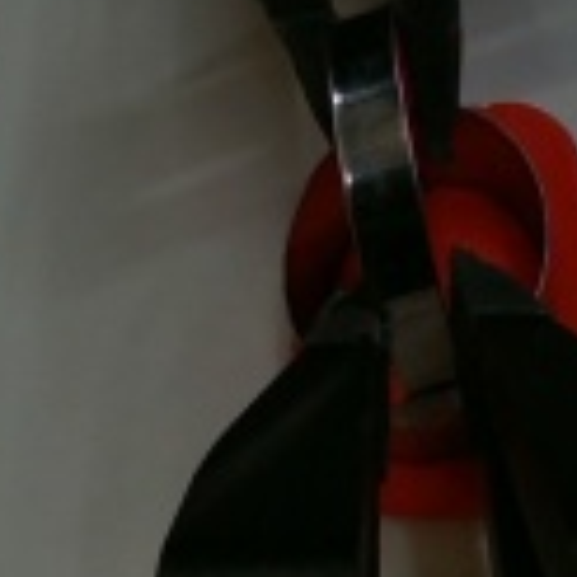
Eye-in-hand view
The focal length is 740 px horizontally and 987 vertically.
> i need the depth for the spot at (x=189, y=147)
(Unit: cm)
23.4 centimetres
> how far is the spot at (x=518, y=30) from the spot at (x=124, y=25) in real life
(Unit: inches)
5.4 inches
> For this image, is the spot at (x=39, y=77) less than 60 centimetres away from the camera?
yes
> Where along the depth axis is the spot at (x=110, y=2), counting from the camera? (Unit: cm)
27.0 centimetres
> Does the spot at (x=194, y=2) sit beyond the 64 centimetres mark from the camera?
no
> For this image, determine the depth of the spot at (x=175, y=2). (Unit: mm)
261 millimetres
